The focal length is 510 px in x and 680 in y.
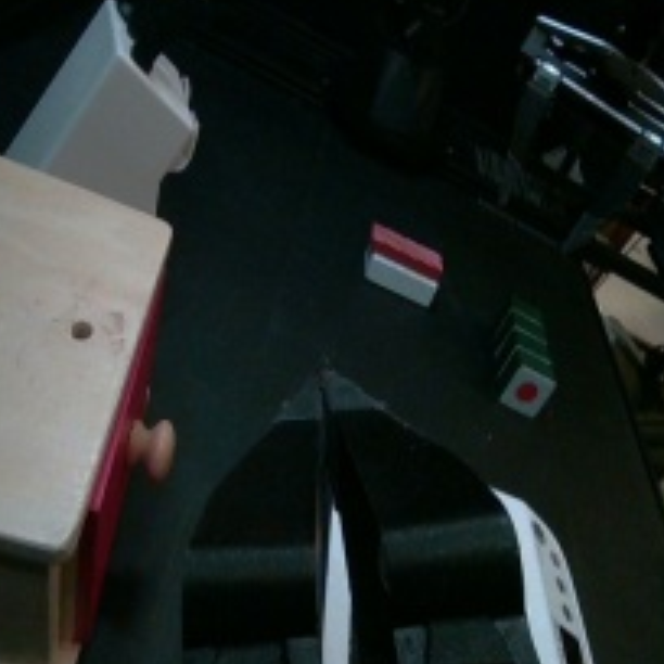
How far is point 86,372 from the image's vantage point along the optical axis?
0.649ft

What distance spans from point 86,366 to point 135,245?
0.203ft

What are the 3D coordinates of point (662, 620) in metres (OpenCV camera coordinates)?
(0.250, 0.164, 0.395)

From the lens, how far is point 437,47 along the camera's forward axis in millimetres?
635

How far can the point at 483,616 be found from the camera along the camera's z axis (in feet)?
0.218

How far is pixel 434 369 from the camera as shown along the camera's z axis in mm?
461

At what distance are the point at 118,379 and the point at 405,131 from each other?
21.13 inches

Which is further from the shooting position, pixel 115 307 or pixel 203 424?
pixel 203 424

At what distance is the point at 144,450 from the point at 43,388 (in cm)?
6.1

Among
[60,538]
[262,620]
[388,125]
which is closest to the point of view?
[262,620]

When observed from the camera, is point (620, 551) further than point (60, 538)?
Yes

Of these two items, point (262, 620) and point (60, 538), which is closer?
point (262, 620)

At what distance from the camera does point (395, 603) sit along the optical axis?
2.60 inches

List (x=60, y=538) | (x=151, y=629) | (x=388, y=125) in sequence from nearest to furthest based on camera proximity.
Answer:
1. (x=60, y=538)
2. (x=151, y=629)
3. (x=388, y=125)

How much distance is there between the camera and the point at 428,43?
0.631 meters

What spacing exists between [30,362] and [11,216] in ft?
0.220

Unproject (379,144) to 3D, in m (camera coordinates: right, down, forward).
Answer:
(0.060, -0.181, 0.657)

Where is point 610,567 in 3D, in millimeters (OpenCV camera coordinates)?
(216, 138, 403)

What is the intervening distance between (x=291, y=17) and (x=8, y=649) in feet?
2.566

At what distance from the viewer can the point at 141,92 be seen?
30.9cm

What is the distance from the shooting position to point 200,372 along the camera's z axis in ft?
1.176

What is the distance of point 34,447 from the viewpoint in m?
0.174

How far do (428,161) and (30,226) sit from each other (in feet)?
1.805
